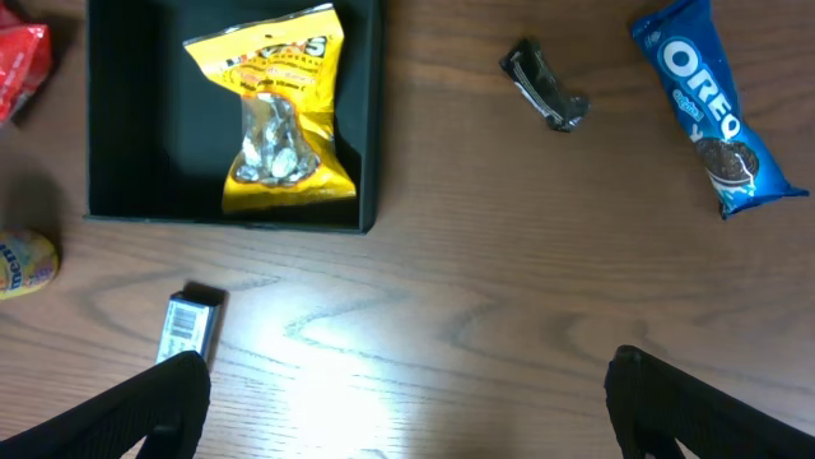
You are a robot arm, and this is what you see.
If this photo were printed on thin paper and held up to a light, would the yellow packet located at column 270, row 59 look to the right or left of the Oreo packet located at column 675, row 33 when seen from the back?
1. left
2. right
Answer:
2.
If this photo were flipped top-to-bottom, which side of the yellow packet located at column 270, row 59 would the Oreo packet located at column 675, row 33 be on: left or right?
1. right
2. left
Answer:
1.
